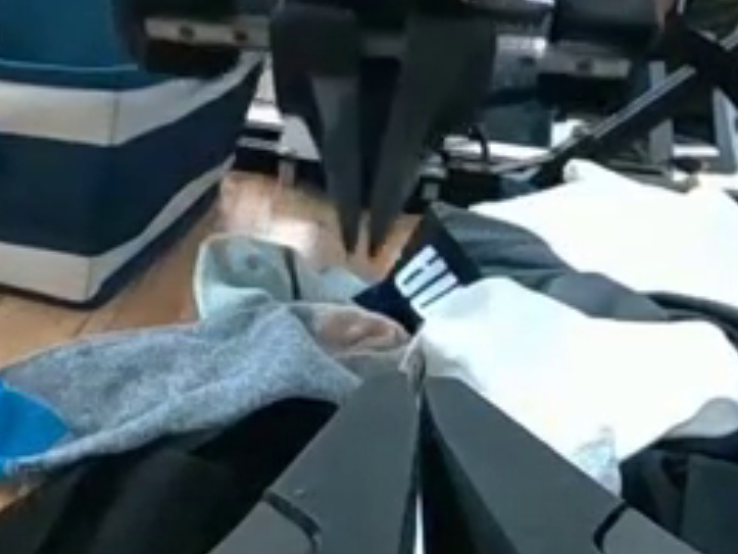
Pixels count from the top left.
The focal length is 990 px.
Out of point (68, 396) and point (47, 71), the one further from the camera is point (47, 71).
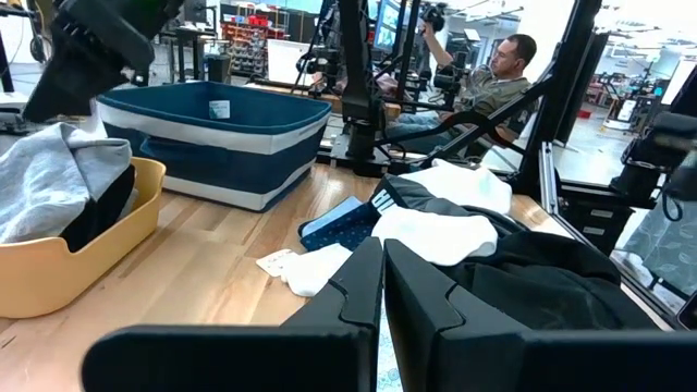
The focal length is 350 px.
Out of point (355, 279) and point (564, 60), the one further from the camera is point (564, 60).
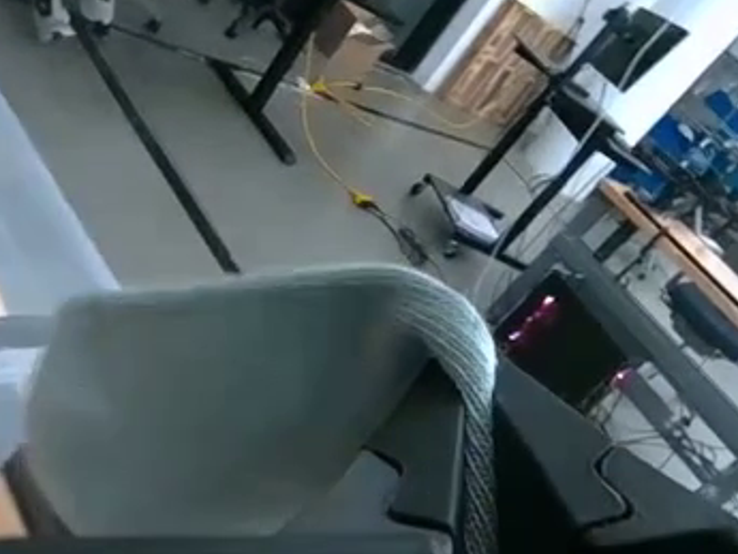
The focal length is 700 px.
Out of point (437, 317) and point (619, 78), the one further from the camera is point (619, 78).
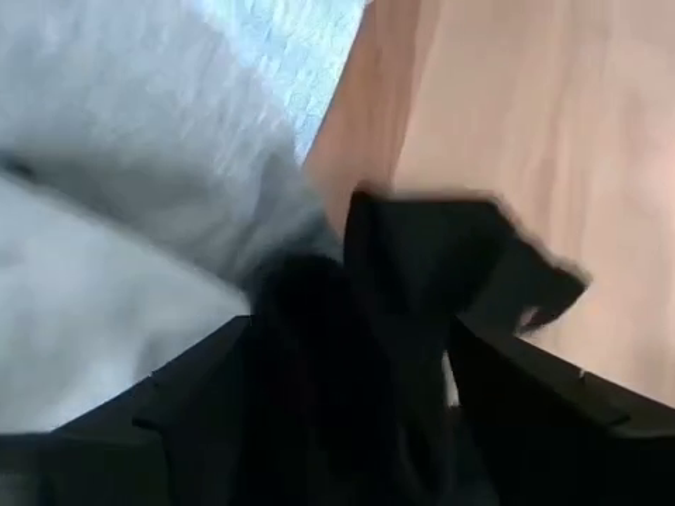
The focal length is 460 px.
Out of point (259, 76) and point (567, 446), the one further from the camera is point (259, 76).
